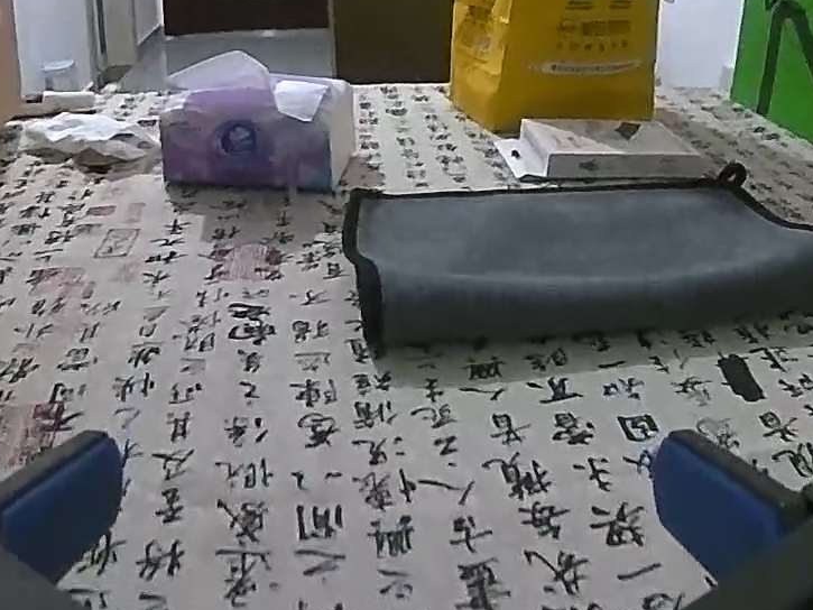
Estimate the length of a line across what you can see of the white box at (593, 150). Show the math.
Physical size ~ 14.6 cm
Edge pixels: (518, 150), (694, 150)
Apparent size = 694 - 518 = 176 px
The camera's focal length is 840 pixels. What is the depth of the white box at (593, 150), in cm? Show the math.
Distance = focal length * physical size / apparent size = 840 * 14.6 / 176 = 69.7 cm
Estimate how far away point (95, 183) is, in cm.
63.7
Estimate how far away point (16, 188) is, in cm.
62.9
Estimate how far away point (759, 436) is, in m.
0.350
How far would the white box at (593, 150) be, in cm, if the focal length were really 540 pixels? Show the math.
Distance = focal length * physical size / apparent size = 540 * 14.6 / 176 = 44.8 cm
